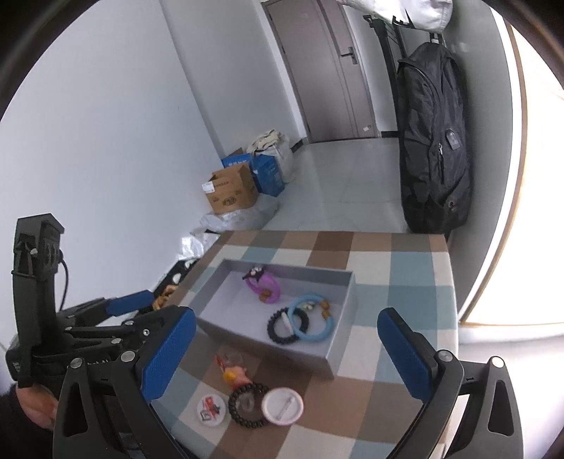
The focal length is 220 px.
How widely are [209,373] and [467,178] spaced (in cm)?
55.9

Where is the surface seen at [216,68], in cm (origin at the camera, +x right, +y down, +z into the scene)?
(-53.1, -131.3, 115.1)

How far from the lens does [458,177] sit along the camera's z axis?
0.320 m

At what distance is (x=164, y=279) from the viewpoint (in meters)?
1.032

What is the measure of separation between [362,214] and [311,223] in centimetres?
28.3

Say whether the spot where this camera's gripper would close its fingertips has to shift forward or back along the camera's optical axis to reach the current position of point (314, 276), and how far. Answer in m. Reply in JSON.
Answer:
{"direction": "forward", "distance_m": 0.111}

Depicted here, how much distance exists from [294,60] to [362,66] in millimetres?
743

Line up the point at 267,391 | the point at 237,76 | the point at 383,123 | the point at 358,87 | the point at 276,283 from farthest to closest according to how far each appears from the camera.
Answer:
the point at 383,123, the point at 358,87, the point at 237,76, the point at 276,283, the point at 267,391

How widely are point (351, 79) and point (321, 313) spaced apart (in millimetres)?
2414

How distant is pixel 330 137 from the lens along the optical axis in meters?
2.315

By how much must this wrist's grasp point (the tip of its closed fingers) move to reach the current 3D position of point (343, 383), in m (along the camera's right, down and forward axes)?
(0.055, 0.100, 0.051)

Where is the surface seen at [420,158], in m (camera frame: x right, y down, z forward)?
(0.264, -0.174, 0.352)

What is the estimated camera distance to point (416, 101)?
27.5 cm

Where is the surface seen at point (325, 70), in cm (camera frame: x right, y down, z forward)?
(40.2, -186.0, 174.4)

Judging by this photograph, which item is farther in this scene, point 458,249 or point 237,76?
point 237,76

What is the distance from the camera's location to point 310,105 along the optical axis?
210.9 centimetres

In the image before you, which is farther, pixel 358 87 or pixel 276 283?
pixel 358 87

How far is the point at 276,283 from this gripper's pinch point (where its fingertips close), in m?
0.143

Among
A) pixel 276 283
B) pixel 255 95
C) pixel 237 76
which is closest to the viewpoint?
pixel 276 283

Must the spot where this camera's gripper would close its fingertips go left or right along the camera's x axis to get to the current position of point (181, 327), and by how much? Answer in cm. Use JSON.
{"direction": "left", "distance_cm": 5.0}

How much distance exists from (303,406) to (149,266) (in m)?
1.091

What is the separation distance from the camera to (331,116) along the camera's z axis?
6.961 ft

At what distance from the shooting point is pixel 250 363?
22.7 cm

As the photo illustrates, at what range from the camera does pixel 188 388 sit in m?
0.209

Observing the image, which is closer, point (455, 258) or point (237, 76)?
point (455, 258)

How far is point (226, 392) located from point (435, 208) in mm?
478

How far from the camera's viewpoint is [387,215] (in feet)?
3.394
